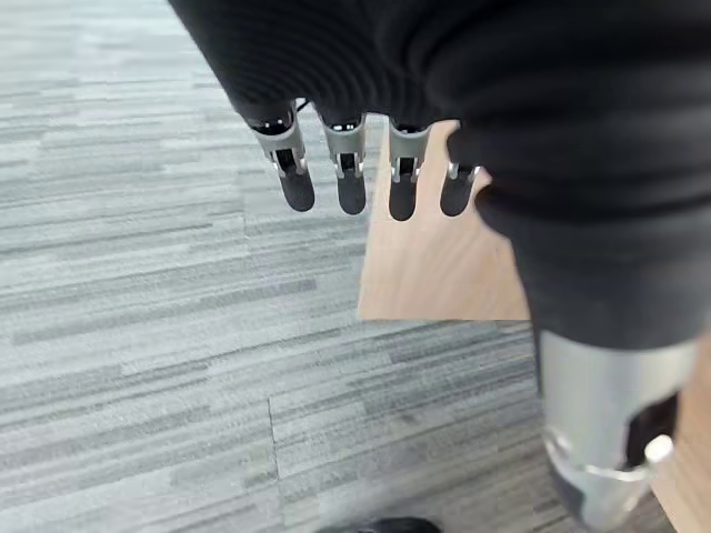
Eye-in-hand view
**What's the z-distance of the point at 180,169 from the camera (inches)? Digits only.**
29.6

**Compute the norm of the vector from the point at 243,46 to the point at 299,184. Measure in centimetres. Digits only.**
8.4

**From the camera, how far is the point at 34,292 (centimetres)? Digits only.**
54.8

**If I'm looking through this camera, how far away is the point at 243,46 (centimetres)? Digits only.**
6.8

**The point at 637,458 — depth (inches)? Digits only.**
3.1

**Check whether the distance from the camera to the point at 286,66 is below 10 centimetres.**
Yes

